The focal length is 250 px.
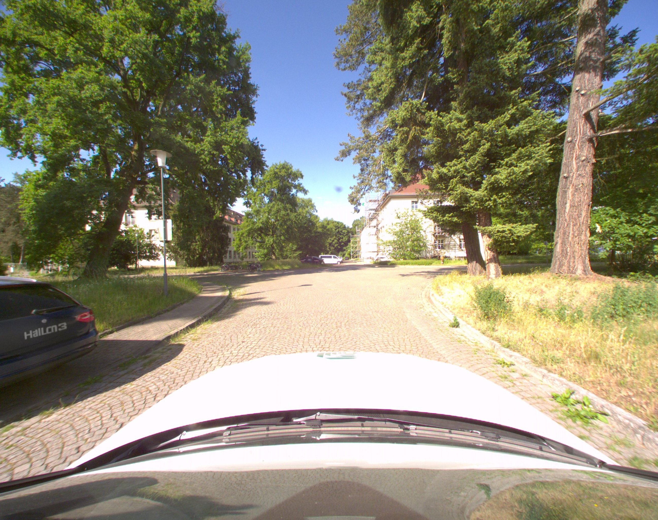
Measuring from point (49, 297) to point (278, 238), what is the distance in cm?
4947

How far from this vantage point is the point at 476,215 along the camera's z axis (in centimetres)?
1078

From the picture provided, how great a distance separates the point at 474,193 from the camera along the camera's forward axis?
8.87 m

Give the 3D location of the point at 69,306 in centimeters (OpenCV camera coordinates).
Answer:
(-351, 63, 327)

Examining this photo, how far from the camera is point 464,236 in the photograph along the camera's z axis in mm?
11997

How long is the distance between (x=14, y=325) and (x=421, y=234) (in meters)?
45.9

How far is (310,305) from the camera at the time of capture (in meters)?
7.71

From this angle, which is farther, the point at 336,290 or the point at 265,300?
the point at 336,290

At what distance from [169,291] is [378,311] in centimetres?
782

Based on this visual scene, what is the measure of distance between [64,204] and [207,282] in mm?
8724

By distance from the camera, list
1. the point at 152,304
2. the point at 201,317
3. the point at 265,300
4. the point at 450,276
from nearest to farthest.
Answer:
the point at 201,317 < the point at 152,304 < the point at 265,300 < the point at 450,276

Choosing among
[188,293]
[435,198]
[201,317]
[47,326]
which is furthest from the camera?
[435,198]

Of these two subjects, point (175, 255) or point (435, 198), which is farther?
point (175, 255)

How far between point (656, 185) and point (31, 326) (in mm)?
15556

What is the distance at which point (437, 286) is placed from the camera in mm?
10511

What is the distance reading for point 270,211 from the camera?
50.4m

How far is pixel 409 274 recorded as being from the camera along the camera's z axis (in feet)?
60.6

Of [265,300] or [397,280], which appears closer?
[265,300]

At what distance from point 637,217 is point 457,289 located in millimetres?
6574

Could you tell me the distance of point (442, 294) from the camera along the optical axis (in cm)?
842

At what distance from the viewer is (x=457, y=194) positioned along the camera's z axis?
30.2ft

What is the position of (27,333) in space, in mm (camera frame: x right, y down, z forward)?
(-3504, 849, 2814)

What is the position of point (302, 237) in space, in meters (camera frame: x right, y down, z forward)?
(-8.62, -5.79, 68.30)
